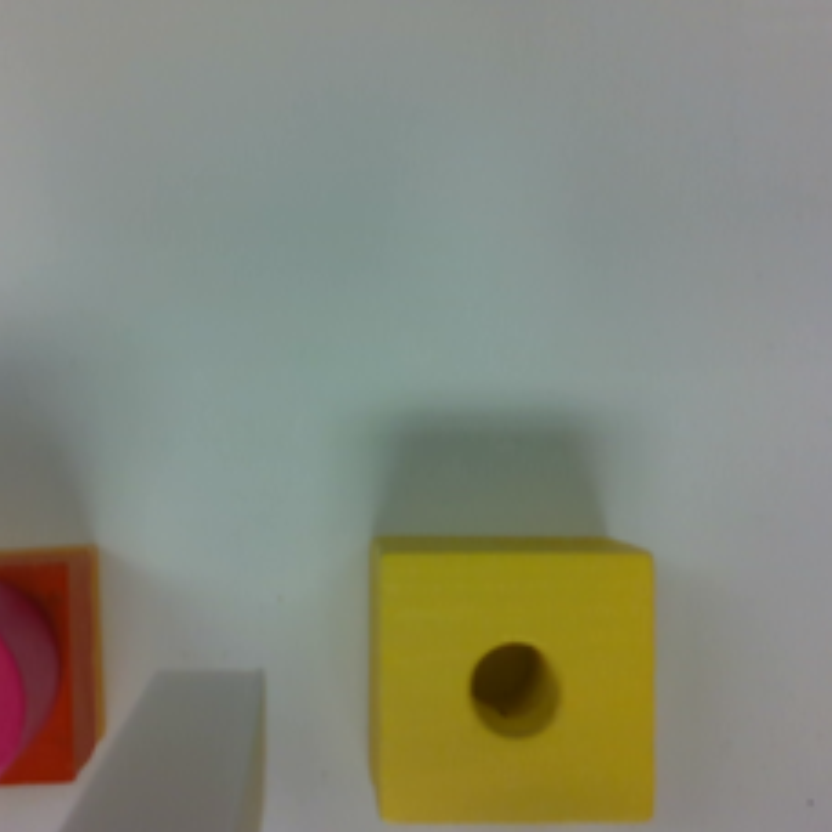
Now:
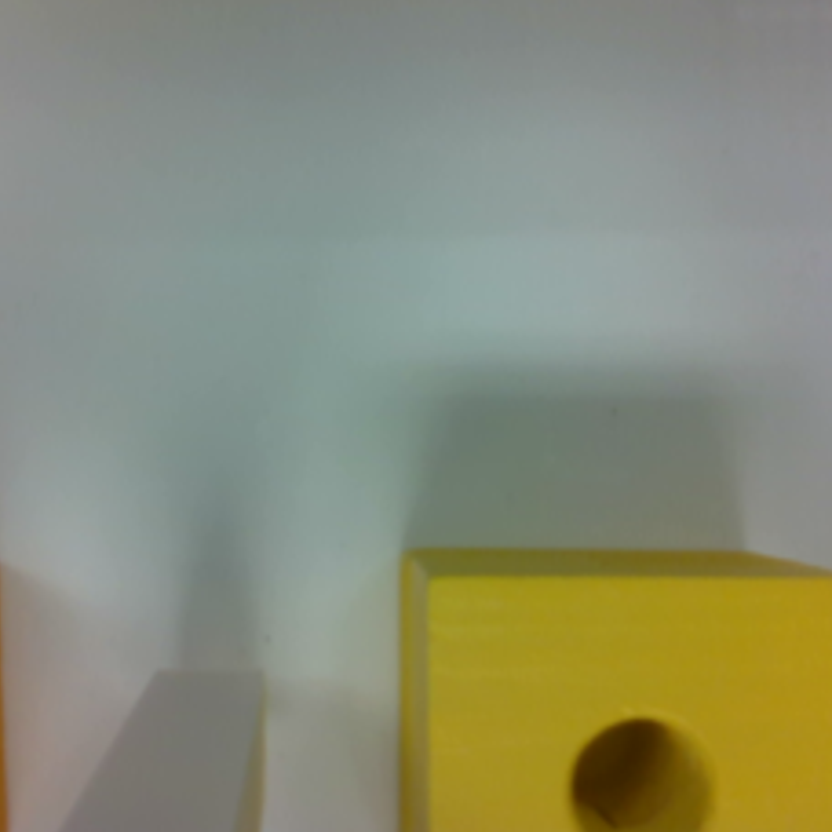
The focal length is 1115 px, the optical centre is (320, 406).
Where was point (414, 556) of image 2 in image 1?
[377, 541]
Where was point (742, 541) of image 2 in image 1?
[603, 529]
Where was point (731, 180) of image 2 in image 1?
[596, 281]
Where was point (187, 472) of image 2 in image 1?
[224, 483]
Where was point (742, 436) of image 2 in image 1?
[604, 457]
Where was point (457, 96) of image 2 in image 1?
[408, 225]
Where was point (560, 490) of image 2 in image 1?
[479, 495]
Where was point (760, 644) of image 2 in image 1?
[592, 595]
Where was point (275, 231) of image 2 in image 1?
[283, 318]
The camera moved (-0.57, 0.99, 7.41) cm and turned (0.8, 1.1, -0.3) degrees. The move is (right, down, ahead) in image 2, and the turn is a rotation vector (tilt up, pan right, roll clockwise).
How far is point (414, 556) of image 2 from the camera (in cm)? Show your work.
In image 1: (377, 541)
Lens distortion: small
With the camera's turn undone = (377, 541) rotated by (-0.8, -1.1, 0.3) degrees = (355, 557)
Parallax in x = 355 - 414 = -59 px
Pixels from centre = 355 - 320 = 35 px
Depth = (focal length · move right - pixels from centre · move ahead) / parallax = (1115 · (-0.57) - 35 · 7.41) / (-59) = (-635.55 - 259.35) / (-59) = -894.9 / (-59) = 15.2 cm
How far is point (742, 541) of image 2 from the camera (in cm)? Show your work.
In image 1: (603, 529)
Lens distortion: small
With the camera's turn undone = (603, 529) rotated by (-0.8, -1.1, 0.3) degrees = (580, 546)
Parallax in x = 580 - 742 = -162 px
Pixels from centre = 580 - 320 = 260 px
Depth = (focal length · move right - pixels from centre · move ahead) / parallax = (1115 · (-0.57) - 260 · 7.41) / (-162) = (-635.55 - 1926.6) / (-162) = -2562.15 / (-162) = 15.8 cm
